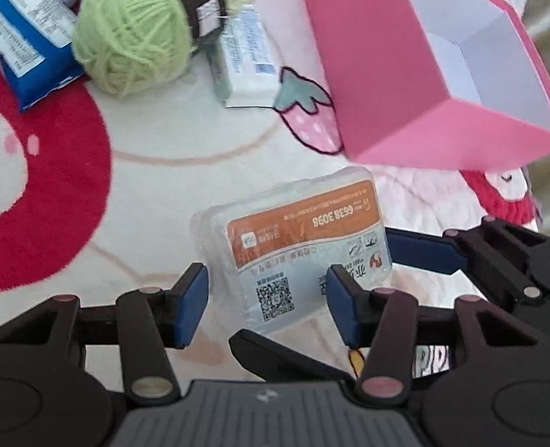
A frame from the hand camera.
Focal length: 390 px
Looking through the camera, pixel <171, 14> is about 187 millimeters away.
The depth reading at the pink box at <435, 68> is 224 millimeters.
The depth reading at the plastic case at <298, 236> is 156 millimeters.
